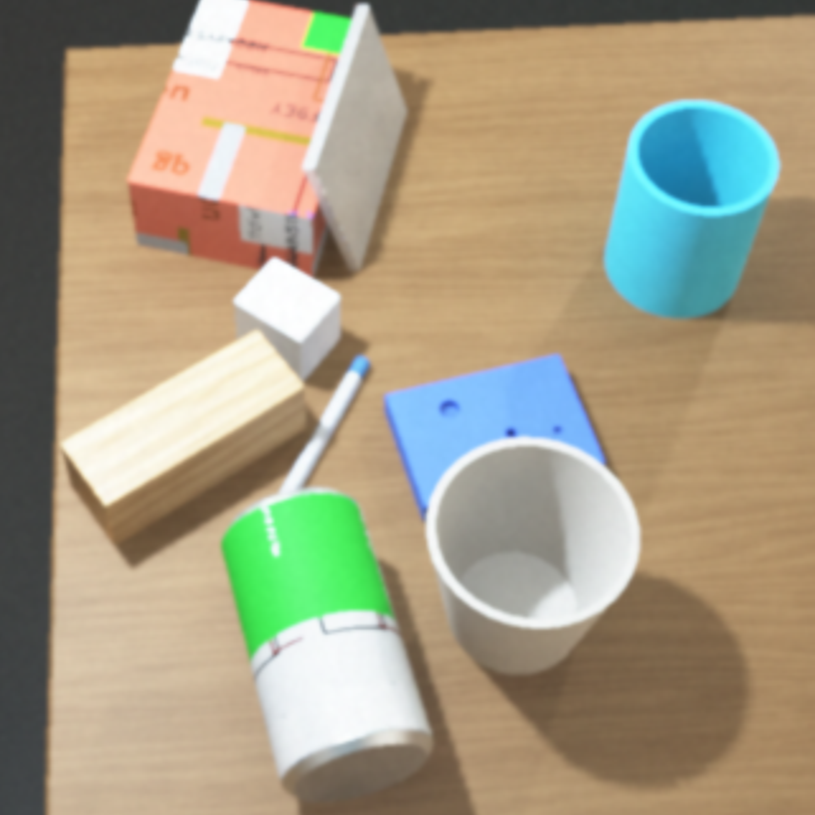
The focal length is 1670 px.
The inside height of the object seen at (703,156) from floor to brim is 3.2in.
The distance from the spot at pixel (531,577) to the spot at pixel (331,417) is 5.0in.
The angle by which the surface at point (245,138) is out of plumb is 90 deg.
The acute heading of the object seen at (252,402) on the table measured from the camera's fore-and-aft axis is 49 deg.
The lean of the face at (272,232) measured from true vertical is 0 deg.
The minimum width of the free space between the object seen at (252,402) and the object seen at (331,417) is 0.2in.
